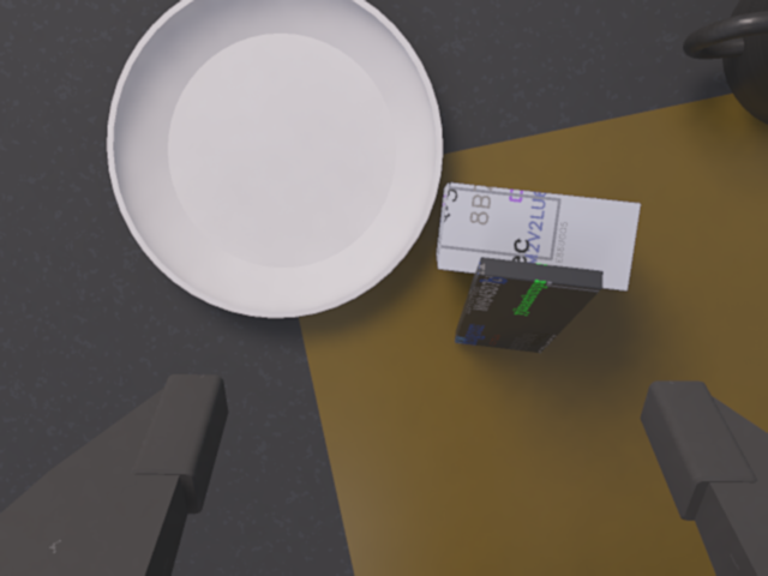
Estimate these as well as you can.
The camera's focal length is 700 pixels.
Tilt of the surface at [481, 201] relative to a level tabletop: 0°
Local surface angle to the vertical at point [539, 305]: 24°
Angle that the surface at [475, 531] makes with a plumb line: 90°
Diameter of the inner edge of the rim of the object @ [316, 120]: 18 cm
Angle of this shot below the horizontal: 82°
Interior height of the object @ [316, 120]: 2 cm
